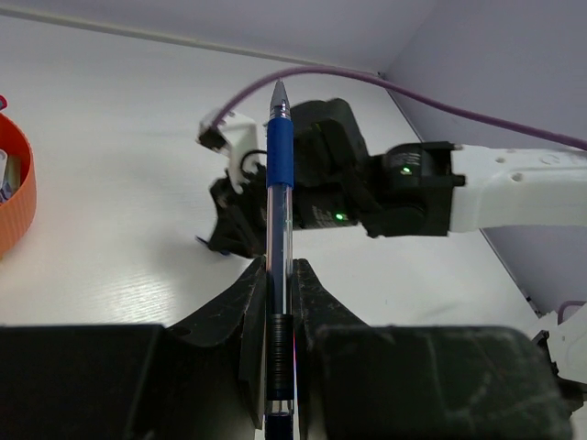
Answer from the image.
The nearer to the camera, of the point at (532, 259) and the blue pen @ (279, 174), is the blue pen @ (279, 174).
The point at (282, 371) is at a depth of forty-eight millimetres.
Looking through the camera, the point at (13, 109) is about four hundred thirty-four millimetres away.
